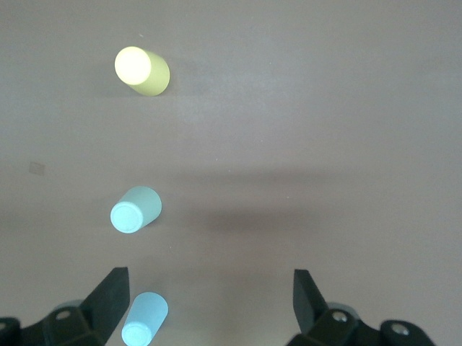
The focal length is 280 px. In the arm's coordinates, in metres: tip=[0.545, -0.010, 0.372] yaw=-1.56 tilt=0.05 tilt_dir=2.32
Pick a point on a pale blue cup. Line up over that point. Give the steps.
Pale blue cup: pixel (138, 208)
Spot straight below the gripper: (232, 176)
Gap right in the picture: about -0.153 m
Gap up in the picture: about -0.042 m
Picture right, in the arm's axes = (cos(yaw), sin(yaw)) = (cos(-1.56), sin(-1.56)) = (0.011, -1.000)
Picture up, in the arm's axes = (-sin(yaw), cos(yaw)) = (1.000, 0.011)
Move = gap right * picture right + gap up * picture up = -0.153 * (0.011, -1.000) + (-0.042) * (1.000, 0.011) = (-0.044, 0.153) m
New position = tip + move = (0.545, -0.010) + (-0.044, 0.153) = (0.501, 0.143) m
Length of the move = sqrt((-0.044)^2 + 0.153^2) = 0.159 m
Lined up before the move (within 0.02 m)? 0.159 >= 0.02, so no
